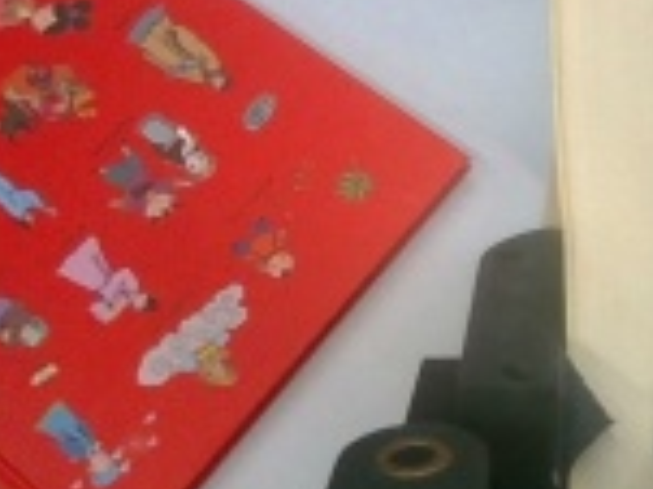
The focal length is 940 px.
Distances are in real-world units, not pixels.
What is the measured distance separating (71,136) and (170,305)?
7.4cm

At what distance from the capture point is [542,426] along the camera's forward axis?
75 millimetres

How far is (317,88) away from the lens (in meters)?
0.338

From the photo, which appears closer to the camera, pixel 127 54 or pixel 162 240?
pixel 162 240

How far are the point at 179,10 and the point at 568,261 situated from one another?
29.3cm

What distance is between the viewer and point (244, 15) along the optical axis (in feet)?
1.165

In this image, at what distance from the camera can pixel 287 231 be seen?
0.323 meters

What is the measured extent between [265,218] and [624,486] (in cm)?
24.9

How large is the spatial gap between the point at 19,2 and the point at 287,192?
0.426ft

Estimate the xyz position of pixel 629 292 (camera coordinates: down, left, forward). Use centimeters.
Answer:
(0.5, -3.0, 8.9)

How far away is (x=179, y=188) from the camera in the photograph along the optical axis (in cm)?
33.7

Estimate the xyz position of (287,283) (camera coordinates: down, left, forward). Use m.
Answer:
(0.013, 0.011, 0.317)

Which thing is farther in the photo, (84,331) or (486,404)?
(84,331)

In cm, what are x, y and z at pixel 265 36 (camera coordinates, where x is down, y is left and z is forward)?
(-7.4, 2.0, 35.0)

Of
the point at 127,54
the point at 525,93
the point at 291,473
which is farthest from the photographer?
the point at 127,54

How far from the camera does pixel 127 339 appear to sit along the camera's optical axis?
1.060 ft

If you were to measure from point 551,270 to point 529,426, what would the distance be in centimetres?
2.3

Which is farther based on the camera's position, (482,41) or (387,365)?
(482,41)

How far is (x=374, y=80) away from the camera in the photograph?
348 mm

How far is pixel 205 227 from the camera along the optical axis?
0.330 metres

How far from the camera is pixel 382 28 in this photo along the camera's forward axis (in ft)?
1.163

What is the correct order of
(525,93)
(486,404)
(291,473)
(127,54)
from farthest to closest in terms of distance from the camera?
(127,54) > (525,93) > (291,473) > (486,404)

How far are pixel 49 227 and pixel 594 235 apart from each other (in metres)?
0.277
